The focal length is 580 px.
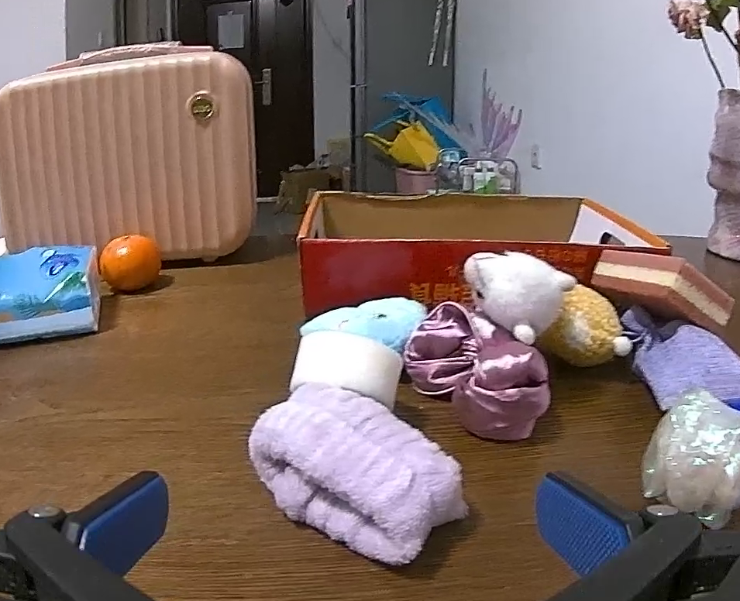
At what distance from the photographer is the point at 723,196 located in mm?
711

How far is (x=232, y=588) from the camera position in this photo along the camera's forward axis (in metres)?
0.215

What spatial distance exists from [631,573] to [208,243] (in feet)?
1.974

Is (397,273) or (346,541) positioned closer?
(346,541)

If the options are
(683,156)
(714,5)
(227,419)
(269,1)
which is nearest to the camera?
(227,419)

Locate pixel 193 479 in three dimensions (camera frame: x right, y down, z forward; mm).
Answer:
(-93, 94, 284)

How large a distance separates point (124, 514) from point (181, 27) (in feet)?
16.591

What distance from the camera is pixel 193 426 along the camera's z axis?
0.332m

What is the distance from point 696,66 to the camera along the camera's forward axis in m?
1.060

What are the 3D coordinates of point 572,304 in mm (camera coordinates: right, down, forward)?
(137, 2, 376)

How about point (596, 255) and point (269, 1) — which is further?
point (269, 1)

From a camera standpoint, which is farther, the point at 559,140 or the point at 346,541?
the point at 559,140

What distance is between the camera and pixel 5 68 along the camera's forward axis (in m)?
2.287

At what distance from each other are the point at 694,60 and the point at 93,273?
1238 millimetres

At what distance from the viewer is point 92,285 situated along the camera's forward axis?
472 mm

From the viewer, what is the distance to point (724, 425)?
0.769ft

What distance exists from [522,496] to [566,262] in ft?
0.819

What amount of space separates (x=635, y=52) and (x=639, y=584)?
5.097ft

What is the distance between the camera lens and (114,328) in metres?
0.470

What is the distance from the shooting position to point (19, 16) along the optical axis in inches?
87.00

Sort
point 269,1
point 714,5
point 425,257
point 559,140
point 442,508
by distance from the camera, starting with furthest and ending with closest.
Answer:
point 269,1 → point 559,140 → point 714,5 → point 425,257 → point 442,508

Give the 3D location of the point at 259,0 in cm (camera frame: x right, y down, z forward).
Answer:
(-90.5, -252.6, 433.5)

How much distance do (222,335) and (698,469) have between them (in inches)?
14.13
